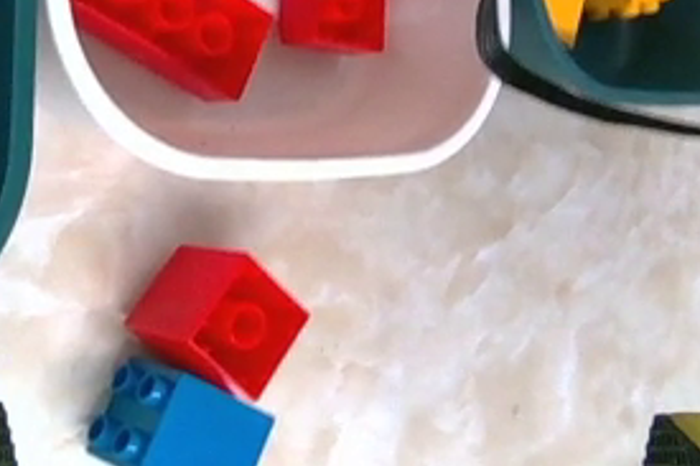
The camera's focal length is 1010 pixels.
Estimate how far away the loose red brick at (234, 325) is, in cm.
31.9
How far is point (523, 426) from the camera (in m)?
0.43
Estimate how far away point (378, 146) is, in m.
0.31
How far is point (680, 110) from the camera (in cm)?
51.4
